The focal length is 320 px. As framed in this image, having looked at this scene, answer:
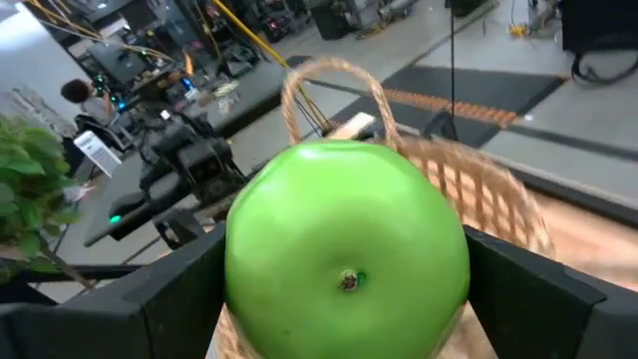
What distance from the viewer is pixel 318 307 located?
7.6 centimetres

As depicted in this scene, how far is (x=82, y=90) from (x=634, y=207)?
15.805 feet

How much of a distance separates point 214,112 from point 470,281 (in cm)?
102.0

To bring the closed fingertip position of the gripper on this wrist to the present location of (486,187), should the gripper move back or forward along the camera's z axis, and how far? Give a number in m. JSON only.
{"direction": "forward", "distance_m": 0.217}

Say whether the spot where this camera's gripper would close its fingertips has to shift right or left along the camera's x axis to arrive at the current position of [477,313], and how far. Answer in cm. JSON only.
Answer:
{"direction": "right", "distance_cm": 3.6}

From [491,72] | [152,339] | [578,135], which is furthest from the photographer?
[491,72]

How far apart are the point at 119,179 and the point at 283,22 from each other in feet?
17.53

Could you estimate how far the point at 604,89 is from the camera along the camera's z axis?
1777mm

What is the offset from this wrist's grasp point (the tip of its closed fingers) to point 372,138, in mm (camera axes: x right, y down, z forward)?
(117, -123, 639)

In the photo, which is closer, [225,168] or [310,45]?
[225,168]

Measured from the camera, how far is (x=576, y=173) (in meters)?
1.45

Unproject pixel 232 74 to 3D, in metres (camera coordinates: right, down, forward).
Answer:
(-0.346, -0.447, 1.324)

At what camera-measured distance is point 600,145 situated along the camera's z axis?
4.942 feet

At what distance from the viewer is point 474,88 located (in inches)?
93.31

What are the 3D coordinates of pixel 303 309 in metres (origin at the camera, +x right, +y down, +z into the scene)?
(-0.003, 0.030, 0.076)

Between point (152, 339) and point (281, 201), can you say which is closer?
point (152, 339)

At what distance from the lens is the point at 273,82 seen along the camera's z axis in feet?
3.27

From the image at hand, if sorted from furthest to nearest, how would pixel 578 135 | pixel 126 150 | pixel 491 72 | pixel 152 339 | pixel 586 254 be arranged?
pixel 126 150 → pixel 491 72 → pixel 578 135 → pixel 586 254 → pixel 152 339

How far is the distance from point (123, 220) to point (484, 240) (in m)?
1.01

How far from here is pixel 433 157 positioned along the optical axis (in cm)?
36.4

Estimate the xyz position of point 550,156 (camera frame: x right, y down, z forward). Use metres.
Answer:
(1.155, -0.135, 1.582)

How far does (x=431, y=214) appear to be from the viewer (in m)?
0.08

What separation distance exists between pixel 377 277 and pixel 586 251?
1.366 ft

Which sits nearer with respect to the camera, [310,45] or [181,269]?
[181,269]

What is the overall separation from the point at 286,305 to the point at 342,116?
9.869 feet

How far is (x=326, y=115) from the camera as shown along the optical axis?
3173 millimetres

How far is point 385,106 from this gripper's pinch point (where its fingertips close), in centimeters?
28.7
